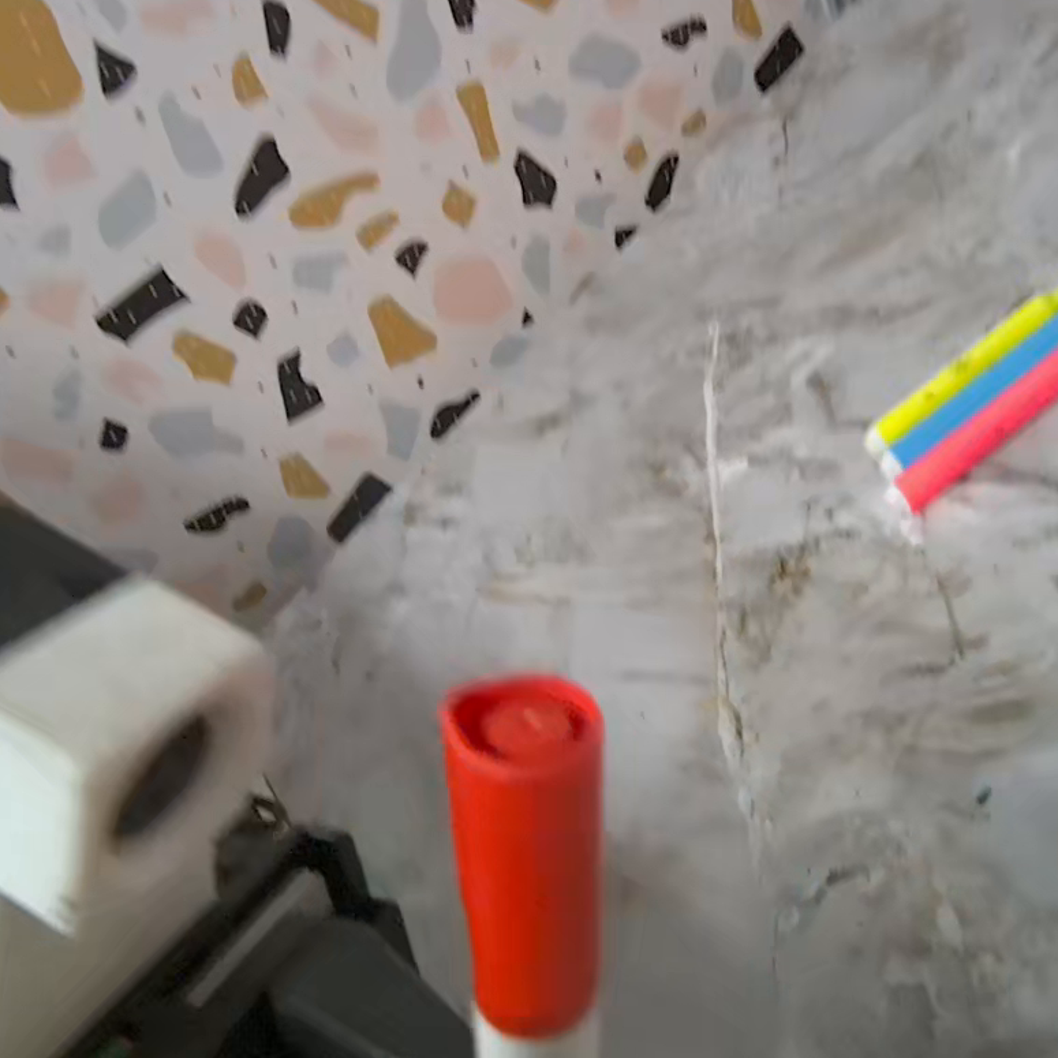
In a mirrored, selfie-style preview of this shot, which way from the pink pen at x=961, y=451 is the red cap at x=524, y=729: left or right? right
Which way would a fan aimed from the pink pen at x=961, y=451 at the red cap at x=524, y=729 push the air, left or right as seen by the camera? left
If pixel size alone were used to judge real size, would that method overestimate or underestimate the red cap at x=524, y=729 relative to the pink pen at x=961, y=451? overestimate
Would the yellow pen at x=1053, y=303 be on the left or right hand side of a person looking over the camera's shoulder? right
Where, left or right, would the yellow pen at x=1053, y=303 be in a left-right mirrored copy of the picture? left
